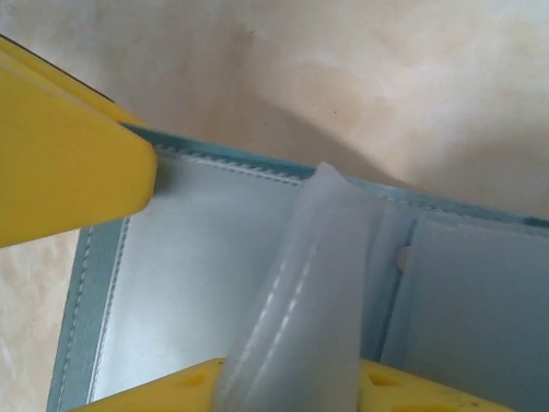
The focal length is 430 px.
**Question:** Tell me the distance from the camera to the card holder seen at (x=188, y=267). Roughly is fine. Write numbers in words.
**Answer:** four inches

**Question:** whats closer to the camera pixel (x=263, y=221) or pixel (x=152, y=101)
**Answer:** pixel (x=263, y=221)

**Question:** What's the camera's distance to pixel (x=30, y=3)? Roughly is fine. Write numbers in words.
**Answer:** ten inches

**Question:** Give the depth of pixel (x=211, y=402) relative to the camera. Roughly is fine. Write numbers in words.
**Answer:** three inches

**Question:** Is pixel (x=282, y=7) in front of pixel (x=478, y=18), as seen from the camera?
**Answer:** no

**Question:** depth from camera for pixel (x=176, y=302)
Roughly is fine. Write numbers in words.
**Answer:** four inches

